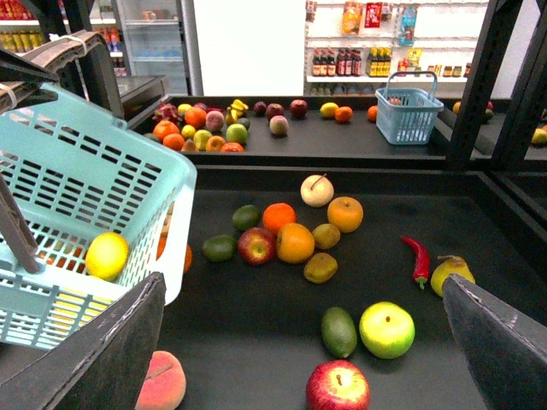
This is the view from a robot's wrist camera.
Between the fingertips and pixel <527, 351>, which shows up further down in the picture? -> In the picture, pixel <527, 351> appears further down.
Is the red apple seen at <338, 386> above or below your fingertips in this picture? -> In the picture, the red apple seen at <338, 386> is below the fingertips.
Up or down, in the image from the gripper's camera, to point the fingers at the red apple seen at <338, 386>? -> Down from the camera's view.
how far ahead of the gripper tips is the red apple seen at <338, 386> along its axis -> 17.9 centimeters in the pointing direction.
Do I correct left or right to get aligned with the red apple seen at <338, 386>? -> Looks like right.
